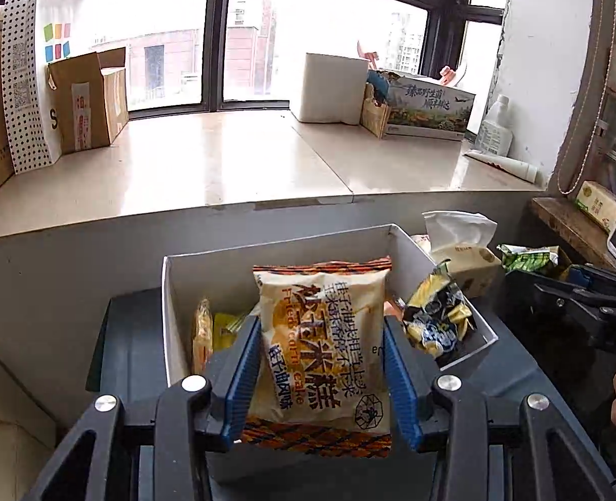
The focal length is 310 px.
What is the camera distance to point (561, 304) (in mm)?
121

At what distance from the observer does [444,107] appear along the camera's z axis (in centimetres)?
71.8

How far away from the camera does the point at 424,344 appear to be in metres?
0.294

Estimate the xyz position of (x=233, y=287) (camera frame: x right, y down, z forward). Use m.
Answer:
(-0.087, 0.044, 0.356)

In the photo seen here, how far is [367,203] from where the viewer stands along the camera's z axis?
45.0 cm

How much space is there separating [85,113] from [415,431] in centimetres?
72.6

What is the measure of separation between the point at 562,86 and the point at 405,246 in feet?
2.024

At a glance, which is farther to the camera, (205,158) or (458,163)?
(458,163)

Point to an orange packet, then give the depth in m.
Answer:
(202, 336), 0.280 m

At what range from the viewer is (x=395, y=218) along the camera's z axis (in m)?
0.484

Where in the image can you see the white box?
(276, 261)

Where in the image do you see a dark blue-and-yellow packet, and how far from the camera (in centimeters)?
[438,320], 28.7 centimeters

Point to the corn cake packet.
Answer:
[321,342]

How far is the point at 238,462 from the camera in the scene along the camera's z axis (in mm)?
249

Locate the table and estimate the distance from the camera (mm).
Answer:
[134, 348], 340 mm

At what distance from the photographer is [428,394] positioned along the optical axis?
0.243ft

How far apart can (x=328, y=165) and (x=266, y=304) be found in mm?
433

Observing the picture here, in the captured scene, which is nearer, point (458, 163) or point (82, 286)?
point (82, 286)

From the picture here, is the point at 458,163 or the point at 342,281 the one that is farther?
the point at 458,163

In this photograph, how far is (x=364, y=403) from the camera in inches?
4.10

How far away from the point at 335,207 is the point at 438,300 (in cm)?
20.6

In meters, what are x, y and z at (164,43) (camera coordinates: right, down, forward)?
(-0.405, -0.564, 0.651)
